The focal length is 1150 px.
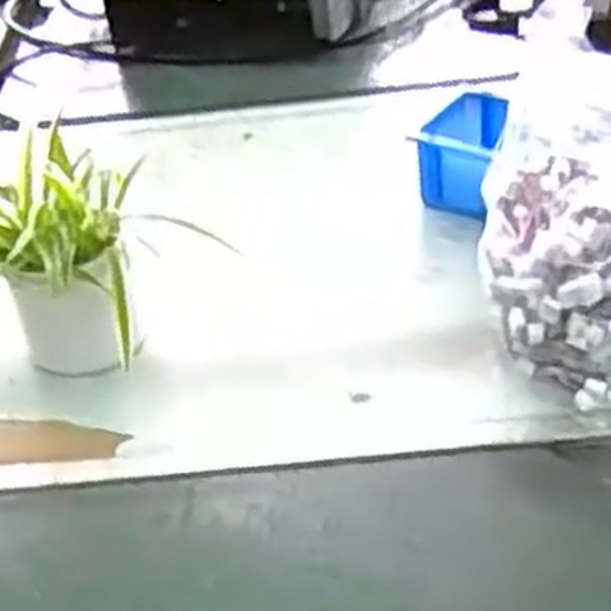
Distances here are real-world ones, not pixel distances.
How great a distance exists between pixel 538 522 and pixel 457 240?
0.345m

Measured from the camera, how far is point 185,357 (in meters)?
0.884

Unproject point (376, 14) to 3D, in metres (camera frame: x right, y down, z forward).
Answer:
(0.083, -0.336, 1.352)

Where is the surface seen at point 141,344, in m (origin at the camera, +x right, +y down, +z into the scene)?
(-0.128, 0.031, 0.900)

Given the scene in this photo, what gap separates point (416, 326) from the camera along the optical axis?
88.2 cm

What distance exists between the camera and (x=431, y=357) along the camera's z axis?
0.856m

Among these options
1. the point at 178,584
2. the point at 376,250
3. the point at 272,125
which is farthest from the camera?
the point at 272,125

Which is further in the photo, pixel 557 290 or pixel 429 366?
pixel 429 366

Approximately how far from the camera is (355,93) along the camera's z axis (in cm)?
124.8

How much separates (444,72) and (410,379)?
1.746 ft

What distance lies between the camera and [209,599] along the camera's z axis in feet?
2.278

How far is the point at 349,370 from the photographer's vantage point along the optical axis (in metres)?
0.850

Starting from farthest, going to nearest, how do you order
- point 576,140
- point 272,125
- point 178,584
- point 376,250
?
point 272,125, point 376,250, point 576,140, point 178,584

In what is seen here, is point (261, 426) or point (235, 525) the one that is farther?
point (261, 426)

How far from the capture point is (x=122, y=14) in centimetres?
132.3

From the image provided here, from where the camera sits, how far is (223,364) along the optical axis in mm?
879

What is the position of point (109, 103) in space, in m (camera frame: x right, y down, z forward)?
(-0.225, -0.231, 1.342)

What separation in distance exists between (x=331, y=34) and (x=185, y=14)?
0.553 feet

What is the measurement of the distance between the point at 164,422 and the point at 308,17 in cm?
58.7

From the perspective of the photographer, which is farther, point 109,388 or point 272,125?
point 272,125

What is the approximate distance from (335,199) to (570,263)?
334mm

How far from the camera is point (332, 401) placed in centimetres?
83.0

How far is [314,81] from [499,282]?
52.8 cm
